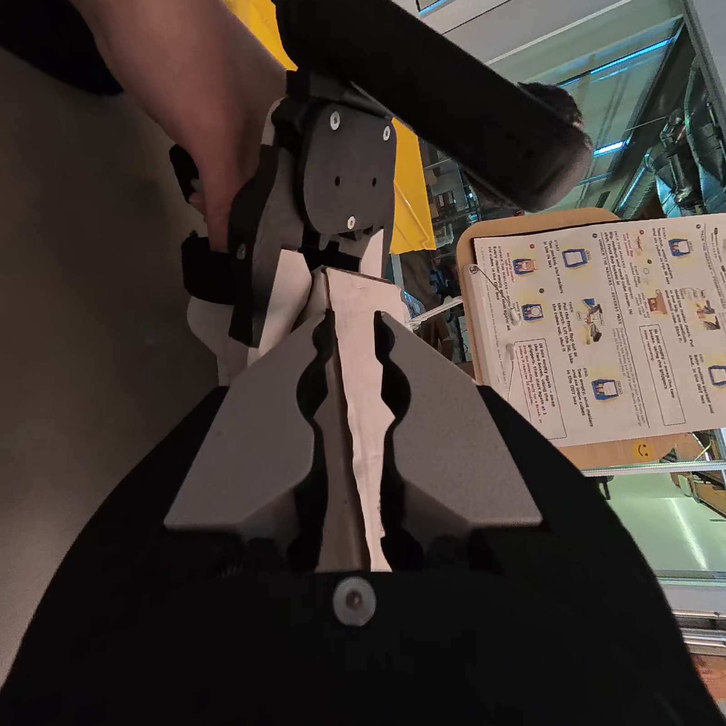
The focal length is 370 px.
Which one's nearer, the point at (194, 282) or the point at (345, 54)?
the point at (345, 54)

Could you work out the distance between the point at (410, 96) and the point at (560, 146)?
4.8 cm

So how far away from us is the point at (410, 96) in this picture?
11.0 cm

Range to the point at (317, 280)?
16.0 cm

